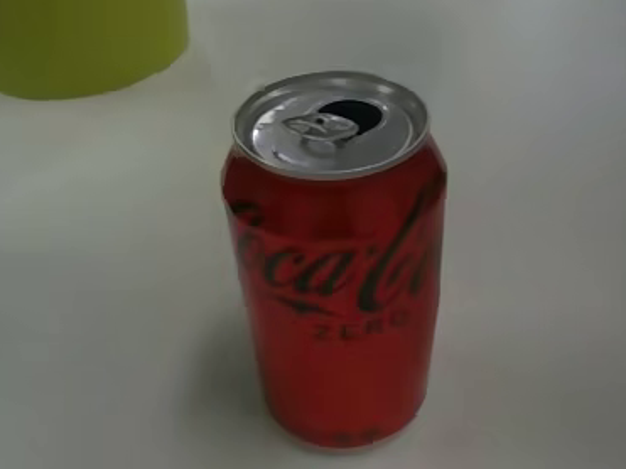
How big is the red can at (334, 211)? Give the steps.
Physical span: about 12.9 cm
Opposite edges: (334, 73), (334, 447)
Span in the image = 447 - 73 = 374 px
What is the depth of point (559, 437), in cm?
25.2
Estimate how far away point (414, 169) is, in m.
0.176
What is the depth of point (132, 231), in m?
0.353
